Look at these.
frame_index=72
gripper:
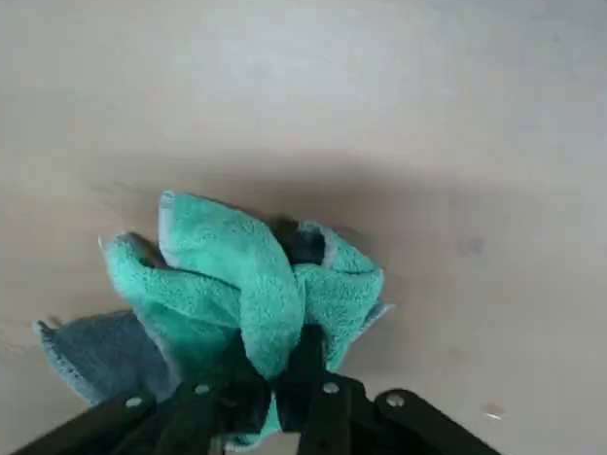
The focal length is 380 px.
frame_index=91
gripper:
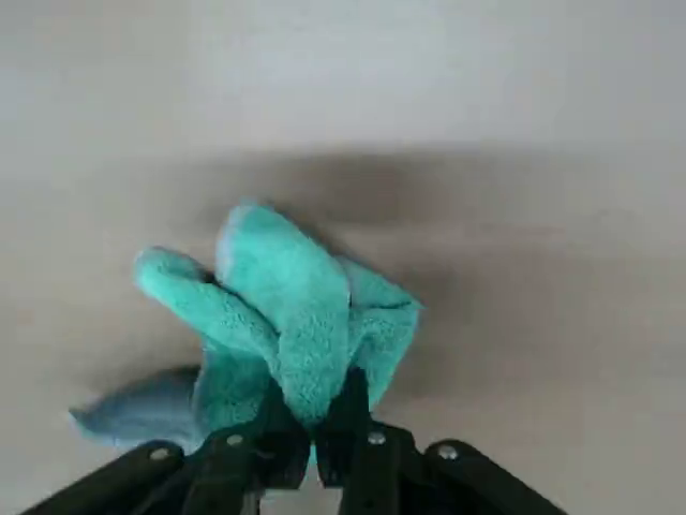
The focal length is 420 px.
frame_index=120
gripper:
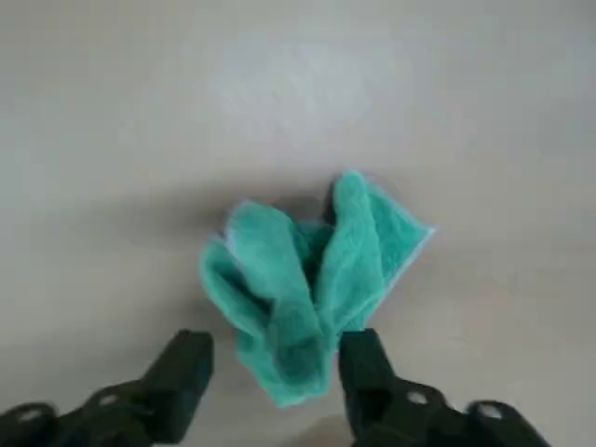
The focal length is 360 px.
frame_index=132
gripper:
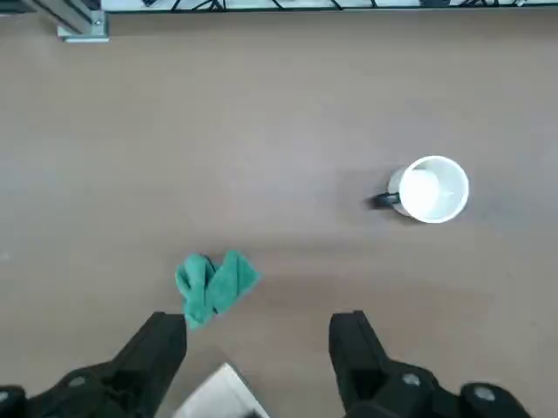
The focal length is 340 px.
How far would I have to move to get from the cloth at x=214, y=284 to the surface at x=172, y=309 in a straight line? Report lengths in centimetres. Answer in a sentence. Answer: Between the cloth at x=214, y=284 and the surface at x=172, y=309, the distance is 10.6 cm.
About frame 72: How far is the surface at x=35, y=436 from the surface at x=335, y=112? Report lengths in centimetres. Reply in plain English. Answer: Straight-line distance, the surface at x=35, y=436 to the surface at x=335, y=112: 23.0 cm.
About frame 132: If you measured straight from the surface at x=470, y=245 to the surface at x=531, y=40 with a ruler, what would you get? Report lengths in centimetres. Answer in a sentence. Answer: The direct distance between the surface at x=470, y=245 and the surface at x=531, y=40 works out to 34.4 cm.
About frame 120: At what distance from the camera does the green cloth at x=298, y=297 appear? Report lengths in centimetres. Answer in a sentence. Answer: Relative to the camera, the green cloth at x=298, y=297 sits at a depth of 18.6 cm.
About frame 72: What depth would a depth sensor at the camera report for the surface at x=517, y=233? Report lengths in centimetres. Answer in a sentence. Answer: The distance from the camera to the surface at x=517, y=233 comes out to 16.5 cm.
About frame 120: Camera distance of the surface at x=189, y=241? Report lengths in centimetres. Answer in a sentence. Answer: The range from the camera to the surface at x=189, y=241 is 22.9 cm.
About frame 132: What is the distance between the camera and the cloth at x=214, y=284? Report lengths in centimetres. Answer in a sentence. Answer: The image puts the cloth at x=214, y=284 at a depth of 54.3 cm.
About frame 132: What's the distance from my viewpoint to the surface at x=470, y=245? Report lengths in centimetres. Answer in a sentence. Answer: Measured from the camera, the surface at x=470, y=245 is 56.1 cm away.
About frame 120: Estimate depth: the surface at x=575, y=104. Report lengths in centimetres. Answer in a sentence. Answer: The scene depth at the surface at x=575, y=104 is 22.8 cm.
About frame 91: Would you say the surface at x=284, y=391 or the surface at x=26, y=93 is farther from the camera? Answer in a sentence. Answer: Out of the surface at x=284, y=391 and the surface at x=26, y=93, the one further from the camera is the surface at x=26, y=93.
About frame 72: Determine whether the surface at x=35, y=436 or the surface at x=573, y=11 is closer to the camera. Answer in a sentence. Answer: Checking the surface at x=35, y=436 against the surface at x=573, y=11, the one with less depth is the surface at x=573, y=11.
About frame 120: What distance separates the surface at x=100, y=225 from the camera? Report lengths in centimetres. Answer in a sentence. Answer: Measured from the camera, the surface at x=100, y=225 is 22.3 cm away.
